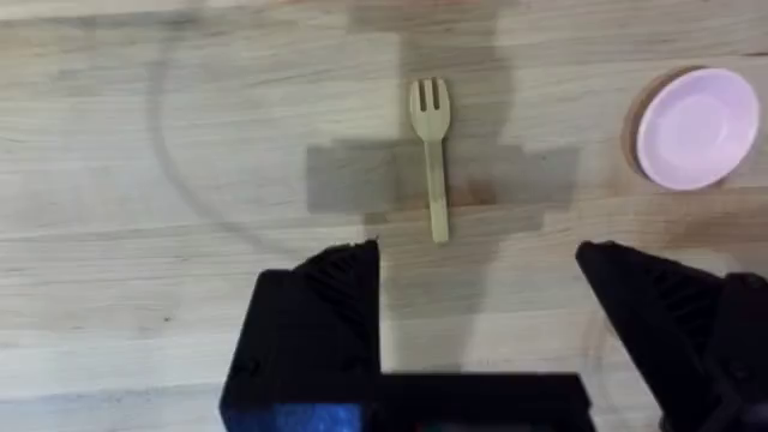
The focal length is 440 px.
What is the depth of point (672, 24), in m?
0.27
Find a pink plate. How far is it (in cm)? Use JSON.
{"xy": [700, 124], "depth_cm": 29.2}
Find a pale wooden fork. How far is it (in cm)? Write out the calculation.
Pixel: (430, 101)
Edge pixels: (428, 79), (440, 242)
Span in the image = sqrt((440 - 428)^2 + (242 - 79)^2) = 163 px
True span ≈ 11.1 cm
Distance = focal length * true span / span in the image = 440 * 11.1 / 163 = 30.0 cm
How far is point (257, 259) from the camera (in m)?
0.32
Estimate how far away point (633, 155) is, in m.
0.30
